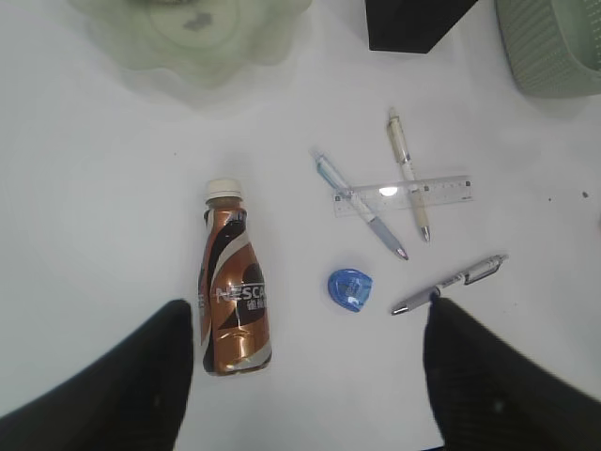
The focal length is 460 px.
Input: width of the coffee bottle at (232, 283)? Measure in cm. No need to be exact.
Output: 5
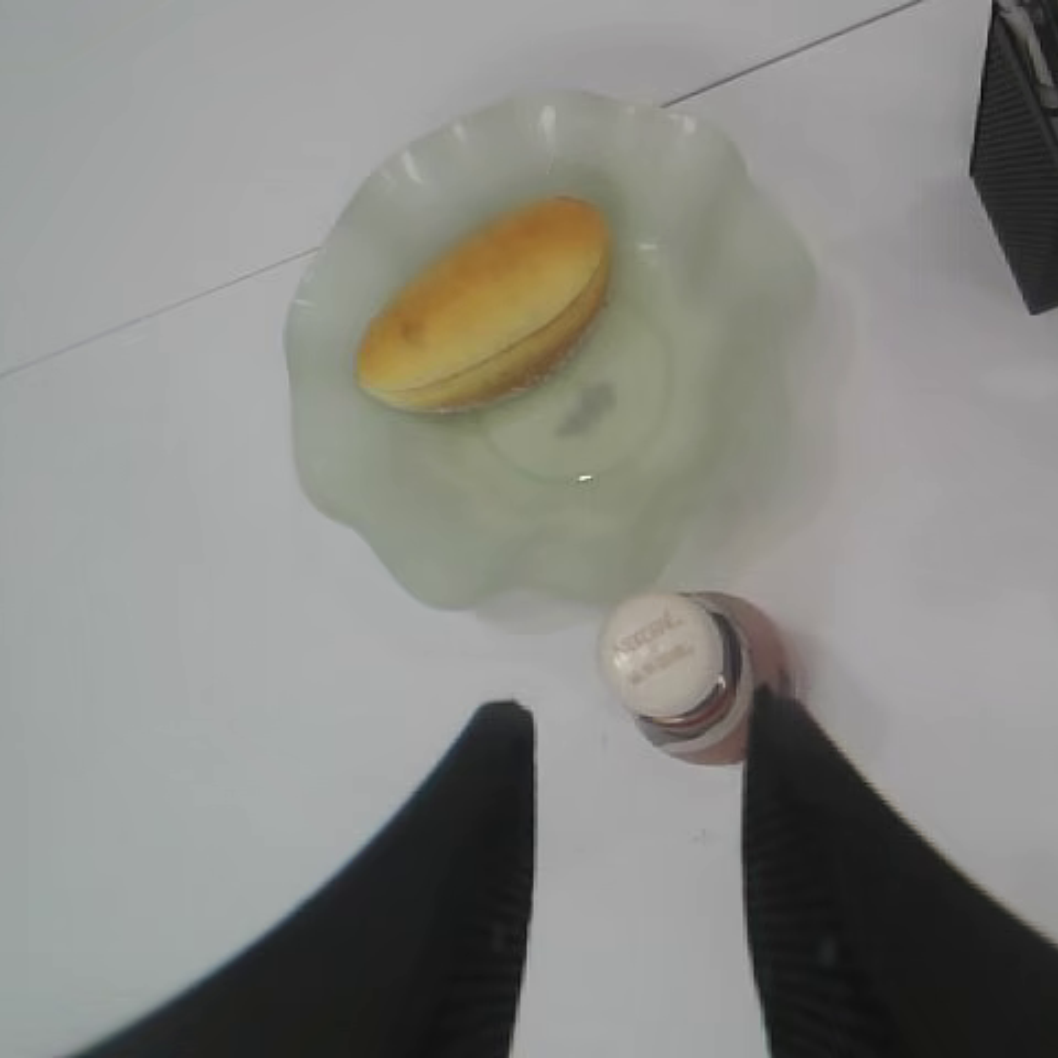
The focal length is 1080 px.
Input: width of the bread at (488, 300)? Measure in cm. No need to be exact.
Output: 6
